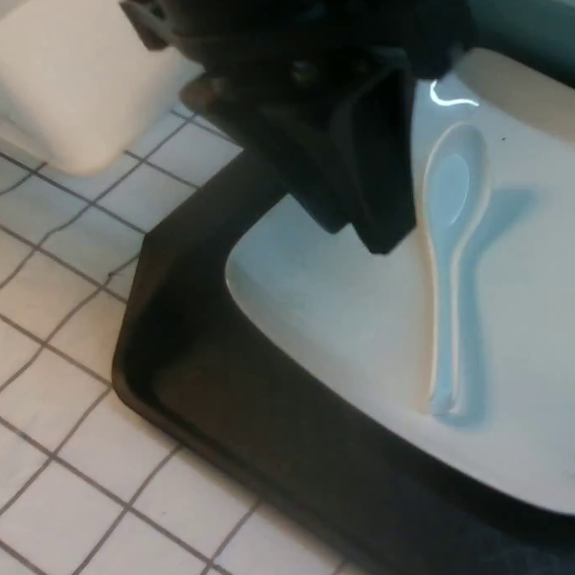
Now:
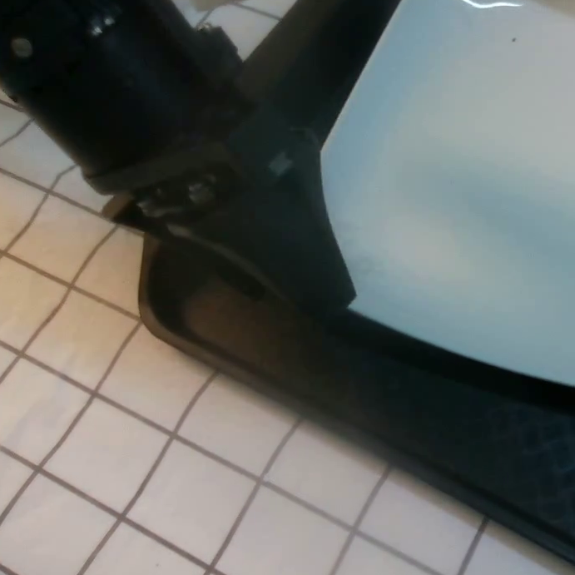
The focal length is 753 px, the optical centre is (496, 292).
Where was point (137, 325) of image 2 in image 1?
[107, 391]
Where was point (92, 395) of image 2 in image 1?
[50, 457]
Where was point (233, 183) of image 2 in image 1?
moved
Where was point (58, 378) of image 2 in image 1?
[18, 436]
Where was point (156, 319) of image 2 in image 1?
[127, 386]
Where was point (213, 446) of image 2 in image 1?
[167, 522]
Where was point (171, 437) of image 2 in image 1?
[125, 508]
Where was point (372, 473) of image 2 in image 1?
[326, 564]
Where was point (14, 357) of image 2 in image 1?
out of view
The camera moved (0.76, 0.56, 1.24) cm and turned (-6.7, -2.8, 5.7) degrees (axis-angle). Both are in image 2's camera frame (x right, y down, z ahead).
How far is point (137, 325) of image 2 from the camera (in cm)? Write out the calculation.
Same point in image 1: (107, 391)
Lens distortion: small
Without the rotation = (107, 391) rotated by (6.7, 2.8, -5.7) degrees = (163, 336)
Shift in x = 163 − 137 = 26 px
Pixels from centre = 163 − 496 = -333 px
Depth = (focal length × move right − pixels from centre × move ahead) / shift = (753 × 0.76 − (-333) × 1.24) / 26 = (572.28 − (-412.92)) / 26 = 985.2 / 26 = 37.9 cm
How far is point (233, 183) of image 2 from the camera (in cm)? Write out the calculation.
Same point in image 1: it moved, so can't triangulate
Estimated depth ≈ 26.3 cm
